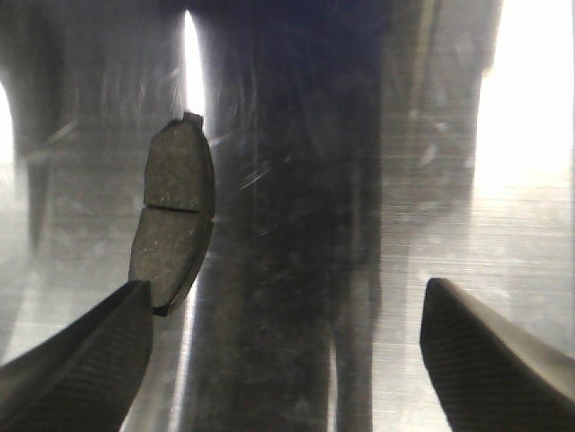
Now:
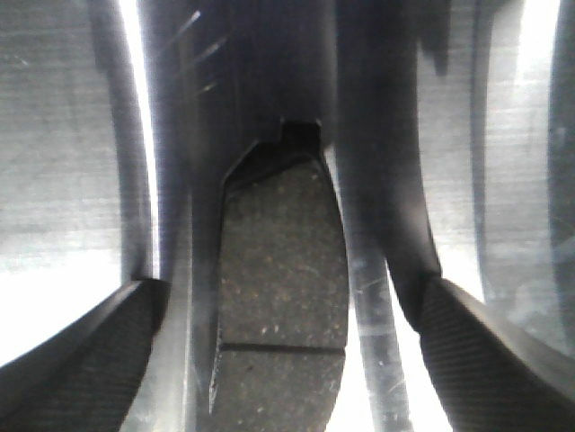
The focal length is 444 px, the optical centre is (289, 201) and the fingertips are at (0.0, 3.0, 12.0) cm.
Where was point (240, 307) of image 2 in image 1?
[153, 186]
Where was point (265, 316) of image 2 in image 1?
[163, 191]
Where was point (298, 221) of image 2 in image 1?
[181, 147]
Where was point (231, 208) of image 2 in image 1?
[154, 140]
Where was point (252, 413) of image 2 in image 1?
[152, 245]
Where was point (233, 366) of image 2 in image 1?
[146, 217]
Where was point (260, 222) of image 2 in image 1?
[166, 146]
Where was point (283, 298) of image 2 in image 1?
[172, 183]
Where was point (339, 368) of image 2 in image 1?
[195, 221]
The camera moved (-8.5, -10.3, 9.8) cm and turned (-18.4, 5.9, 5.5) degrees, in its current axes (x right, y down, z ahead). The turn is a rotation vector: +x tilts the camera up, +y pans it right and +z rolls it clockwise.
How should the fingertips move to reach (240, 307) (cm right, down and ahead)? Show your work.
Same point in image 1: (153, 186)
Lens distortion: small
With the camera's turn undone = (153, 186) rotated by (18.4, -5.9, -5.5) degrees = (82, 50)
Disparity in y = 50 - 307 = -257 px
Pixels from centre = 50 - 201 = -151 px
Depth = (focal length · move down - pixels from centre · move ahead) / disparity = (444 · (-10.3) - (-151) · 9.8) / (-257) = (-4573.2 - (-1479.8)) / (-257) = -3093.4 / (-257) = 12.0 cm
Right of the camera = (x - centre x) · depth / focal length = (240 - 289) · 12.0 / 444 = -1.3 cm
Down from the camera = (y - centre y) · depth / focal length = (307 - 201) · 12.0 / 444 = 2.9 cm
Offset = (right, down, depth) - fingertips = (-1.3, 2.9, 12.0) - (0.0, 3.0, 12.0) = (-1.3, -0.1, 0.0) cm
Between the fingers? yes
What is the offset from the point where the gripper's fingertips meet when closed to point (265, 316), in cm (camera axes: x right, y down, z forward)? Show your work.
Same point in image 1: (163, 191)
Lens distortion: small
With the camera's turn undone = (163, 191) rotated by (18.4, -5.9, -5.5) degrees = (95, 55)
Disparity in y = 55 - 316 = -261 px
Pixels from centre = 55 - 201 = -146 px
Depth = (focal length · move down - pixels from centre · move ahead) / disparity = (444 · (-10.3) - (-146) · 9.8) / (-261) = (-4573.2 - (-1430.8)) / (-261) = -3142.4 / (-261) = 12.0 cm
Right of the camera = (x - centre x) · depth / focal length = (265 - 289) · 12.0 / 444 = -0.6 cm
Down from the camera = (y - centre y) · depth / focal length = (316 - 201) · 12.0 / 444 = 3.1 cm
Offset = (right, down, depth) - fingertips = (-0.6, 3.1, 12.0) - (0.0, 3.0, 12.0) = (-0.6, 0.1, 0.0) cm
Between the fingers? yes
